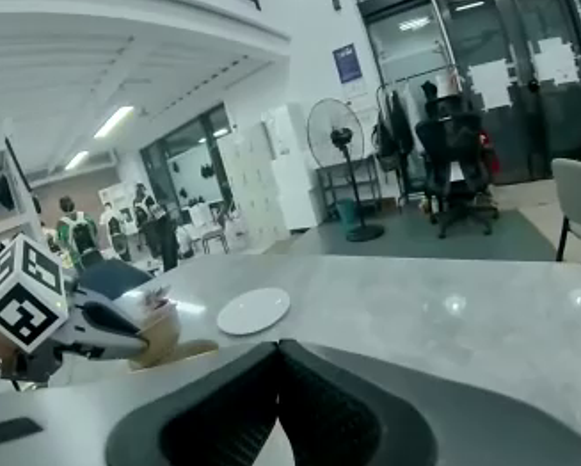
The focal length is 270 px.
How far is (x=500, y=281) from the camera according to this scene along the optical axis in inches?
15.46

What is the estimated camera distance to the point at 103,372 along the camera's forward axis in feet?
1.414

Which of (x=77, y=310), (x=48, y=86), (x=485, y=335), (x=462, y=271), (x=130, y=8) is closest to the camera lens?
(x=77, y=310)

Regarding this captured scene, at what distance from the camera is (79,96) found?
2602 mm

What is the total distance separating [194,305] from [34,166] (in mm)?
5409

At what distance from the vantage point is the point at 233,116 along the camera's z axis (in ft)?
13.143

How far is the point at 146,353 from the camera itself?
30.0 centimetres

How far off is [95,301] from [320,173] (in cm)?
352.3

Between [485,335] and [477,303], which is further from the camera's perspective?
[477,303]

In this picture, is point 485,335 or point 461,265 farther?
point 461,265

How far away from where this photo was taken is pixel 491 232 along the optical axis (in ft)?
6.428

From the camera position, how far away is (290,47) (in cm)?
318.3

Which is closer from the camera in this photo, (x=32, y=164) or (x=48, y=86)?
(x=48, y=86)

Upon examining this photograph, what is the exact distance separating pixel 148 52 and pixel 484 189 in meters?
3.251

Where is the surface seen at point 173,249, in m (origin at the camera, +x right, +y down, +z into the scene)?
(-0.971, 0.150, 2.116)

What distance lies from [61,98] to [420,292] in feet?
13.315

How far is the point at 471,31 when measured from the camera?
2.327 meters

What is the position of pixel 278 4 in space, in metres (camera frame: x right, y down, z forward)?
(-0.146, -3.178, 2.992)

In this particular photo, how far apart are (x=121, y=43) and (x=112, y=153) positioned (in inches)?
116.28

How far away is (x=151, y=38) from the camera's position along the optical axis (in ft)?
6.023

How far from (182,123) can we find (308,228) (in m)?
2.932

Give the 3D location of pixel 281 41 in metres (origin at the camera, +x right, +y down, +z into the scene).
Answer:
(-0.100, -2.542, 3.067)

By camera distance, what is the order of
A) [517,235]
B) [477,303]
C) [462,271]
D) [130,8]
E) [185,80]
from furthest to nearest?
[185,80]
[517,235]
[130,8]
[462,271]
[477,303]
